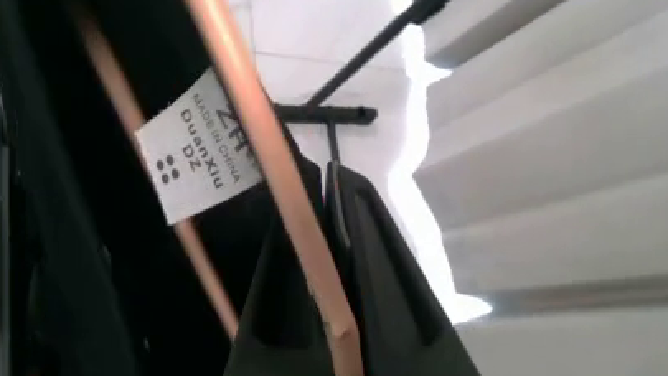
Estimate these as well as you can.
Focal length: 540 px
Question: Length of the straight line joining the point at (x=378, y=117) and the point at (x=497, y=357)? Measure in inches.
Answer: 24 inches

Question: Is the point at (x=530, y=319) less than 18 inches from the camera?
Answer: No

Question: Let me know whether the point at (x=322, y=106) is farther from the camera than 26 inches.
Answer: Yes

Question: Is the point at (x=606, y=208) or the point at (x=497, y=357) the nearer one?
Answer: The point at (x=606, y=208)

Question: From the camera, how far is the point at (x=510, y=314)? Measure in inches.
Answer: 45 inches

